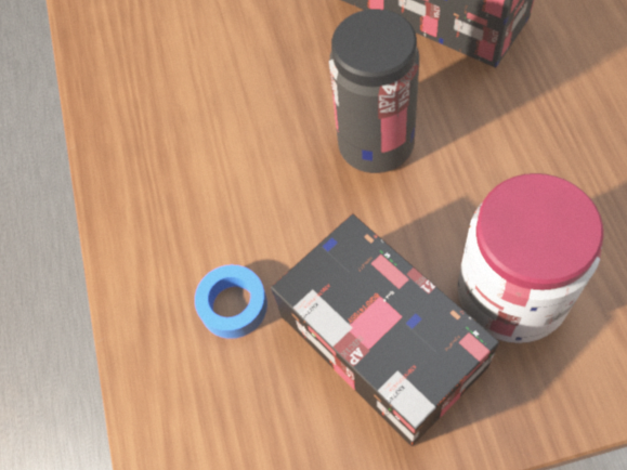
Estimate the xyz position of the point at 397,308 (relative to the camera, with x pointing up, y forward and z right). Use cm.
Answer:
(-4.8, 50.0, 5.5)

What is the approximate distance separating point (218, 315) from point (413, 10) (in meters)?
0.309

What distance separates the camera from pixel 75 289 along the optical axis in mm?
1309

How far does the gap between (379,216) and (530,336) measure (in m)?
0.148

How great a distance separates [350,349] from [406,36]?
21.1cm

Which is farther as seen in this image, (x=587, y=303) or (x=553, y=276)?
(x=587, y=303)

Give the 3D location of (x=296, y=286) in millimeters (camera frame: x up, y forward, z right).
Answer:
(-35, 513, -12)

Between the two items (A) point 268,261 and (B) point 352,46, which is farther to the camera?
(A) point 268,261

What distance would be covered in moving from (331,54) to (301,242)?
0.147 meters

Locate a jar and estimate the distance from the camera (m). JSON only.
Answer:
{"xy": [528, 256], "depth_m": 0.455}

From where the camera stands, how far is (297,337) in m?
0.562

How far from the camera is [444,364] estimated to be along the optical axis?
48.1 cm

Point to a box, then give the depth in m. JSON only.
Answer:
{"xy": [383, 327], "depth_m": 0.495}

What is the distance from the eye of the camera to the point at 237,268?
57.0 centimetres

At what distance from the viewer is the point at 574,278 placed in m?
0.452

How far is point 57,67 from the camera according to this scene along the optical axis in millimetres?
692

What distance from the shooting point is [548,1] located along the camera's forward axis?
67.7 cm

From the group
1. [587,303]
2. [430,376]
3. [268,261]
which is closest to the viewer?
[430,376]

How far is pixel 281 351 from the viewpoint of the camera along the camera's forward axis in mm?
559
